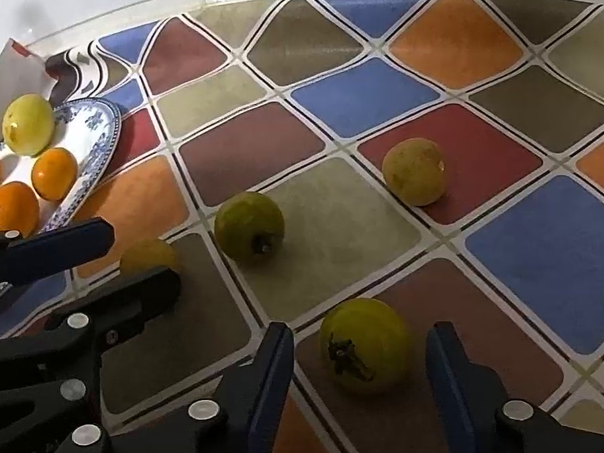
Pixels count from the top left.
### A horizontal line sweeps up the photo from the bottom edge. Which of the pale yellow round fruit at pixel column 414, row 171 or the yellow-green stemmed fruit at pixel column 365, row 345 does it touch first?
The yellow-green stemmed fruit.

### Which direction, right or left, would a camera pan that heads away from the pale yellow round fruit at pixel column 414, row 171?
Left.

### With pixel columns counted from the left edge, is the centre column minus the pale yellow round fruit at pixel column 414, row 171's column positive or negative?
Negative.

